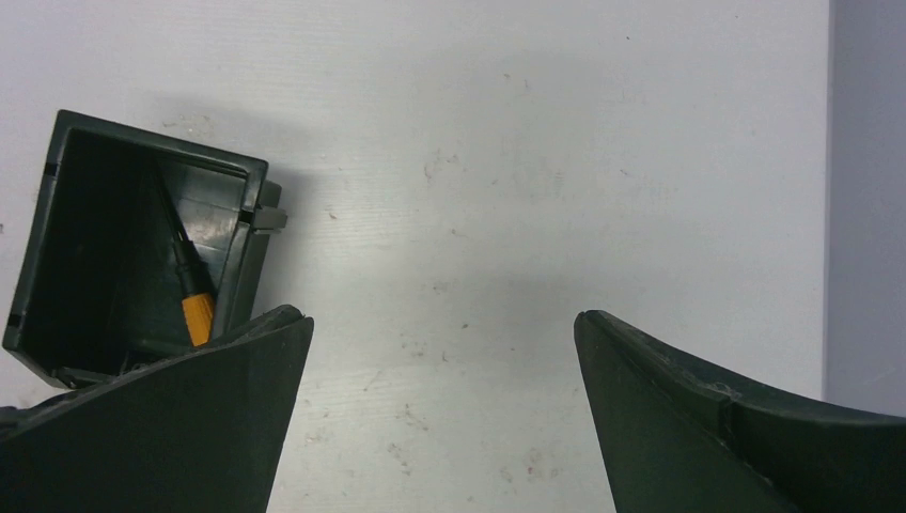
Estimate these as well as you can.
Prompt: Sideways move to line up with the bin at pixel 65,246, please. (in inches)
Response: left: 9.1 inches

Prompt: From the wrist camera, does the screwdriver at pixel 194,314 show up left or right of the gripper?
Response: left

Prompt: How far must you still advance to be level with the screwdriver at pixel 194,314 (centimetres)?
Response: about 9.6 centimetres

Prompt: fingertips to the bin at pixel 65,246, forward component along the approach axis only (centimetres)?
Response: about 10.3 centimetres

